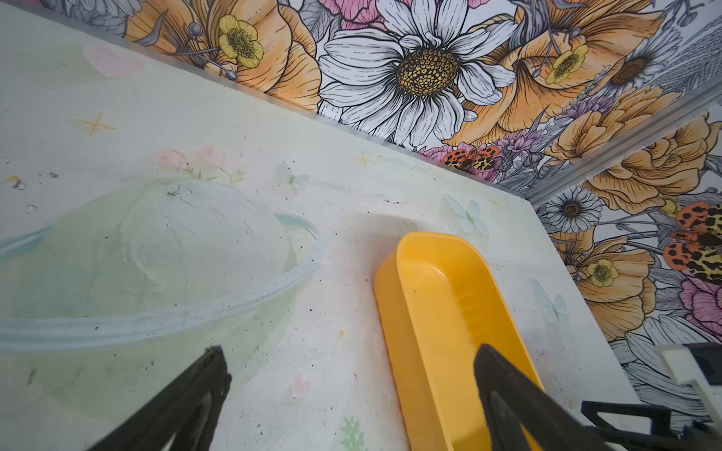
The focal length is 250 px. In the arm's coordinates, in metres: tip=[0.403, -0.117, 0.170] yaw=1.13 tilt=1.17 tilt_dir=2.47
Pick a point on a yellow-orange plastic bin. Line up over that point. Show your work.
Yellow-orange plastic bin: pixel (442, 307)
Spot straight below the gripper: (257, 398)
Gap right in the image ≈ 0.229 m
Gap up in the image ≈ 0.103 m
Image right, in the arm's axes = (cos(yaw), sin(yaw)) = (cos(1.13), sin(1.13)) = (0.427, 0.904)
Image up, in the arm's axes = (-sin(yaw), cos(yaw)) = (-0.904, 0.427)
Move = gap right * image right + gap up * image up = 0.229 * (0.427, 0.904) + 0.103 * (-0.904, 0.427) = (0.005, 0.251) m
Goal = tip + move = (0.403, -0.117) + (0.005, 0.251) = (0.408, 0.134) m
Distance to move = sqrt(0.005^2 + 0.251^2) = 0.251 m
Lined up to begin with (within 0.02 m)? 0.251 >= 0.02, so no
